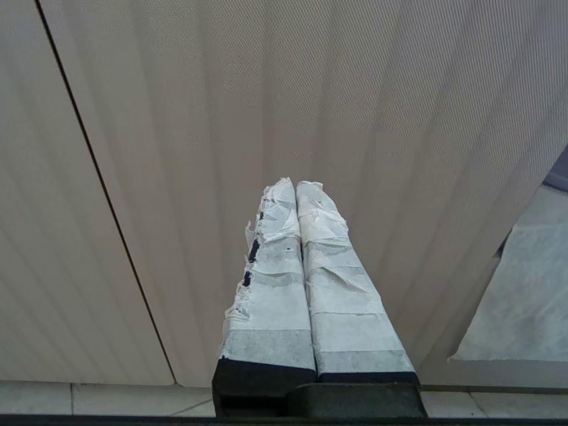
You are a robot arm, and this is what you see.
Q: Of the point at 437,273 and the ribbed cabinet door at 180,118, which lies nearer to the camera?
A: The ribbed cabinet door at 180,118.
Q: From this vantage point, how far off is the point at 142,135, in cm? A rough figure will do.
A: 31 cm.
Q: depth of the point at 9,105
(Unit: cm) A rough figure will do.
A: 29 cm.
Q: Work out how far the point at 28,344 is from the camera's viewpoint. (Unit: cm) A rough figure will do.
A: 57 cm.
